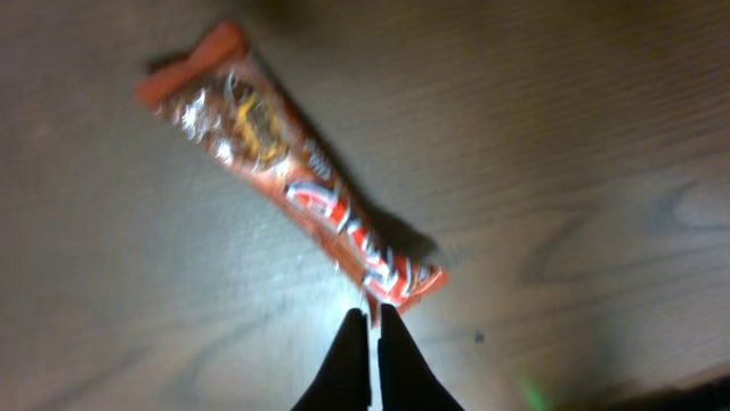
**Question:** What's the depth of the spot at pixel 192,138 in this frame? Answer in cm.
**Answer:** Estimated at 18 centimetres.

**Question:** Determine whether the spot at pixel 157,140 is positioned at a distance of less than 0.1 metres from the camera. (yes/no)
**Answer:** No

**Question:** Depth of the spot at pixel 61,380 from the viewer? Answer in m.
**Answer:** Maybe 0.21 metres.

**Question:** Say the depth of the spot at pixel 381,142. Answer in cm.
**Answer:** Estimated at 20 centimetres.

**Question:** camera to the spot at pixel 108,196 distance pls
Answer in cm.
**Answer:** It's about 18 centimetres away.

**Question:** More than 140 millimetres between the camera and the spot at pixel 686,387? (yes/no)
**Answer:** Yes

